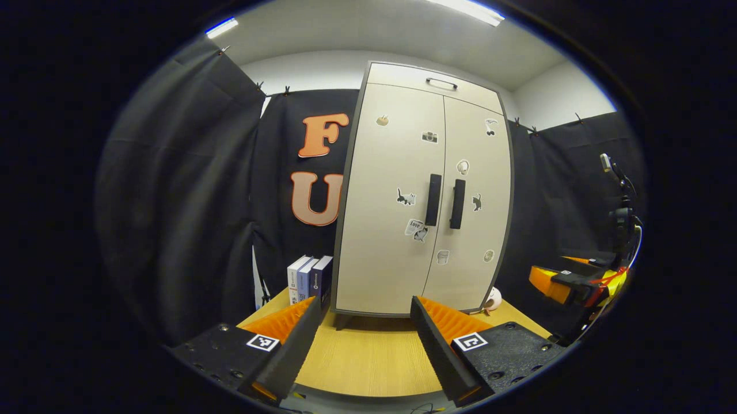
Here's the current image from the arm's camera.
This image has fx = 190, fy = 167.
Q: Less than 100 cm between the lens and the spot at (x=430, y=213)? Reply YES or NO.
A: YES
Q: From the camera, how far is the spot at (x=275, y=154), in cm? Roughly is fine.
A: about 100 cm
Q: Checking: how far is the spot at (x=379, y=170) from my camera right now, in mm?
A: about 486 mm
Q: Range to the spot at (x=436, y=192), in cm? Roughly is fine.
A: about 45 cm
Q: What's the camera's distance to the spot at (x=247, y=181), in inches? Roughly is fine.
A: about 37 in
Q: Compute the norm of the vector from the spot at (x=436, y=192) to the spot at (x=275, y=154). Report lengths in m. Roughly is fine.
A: about 0.99 m
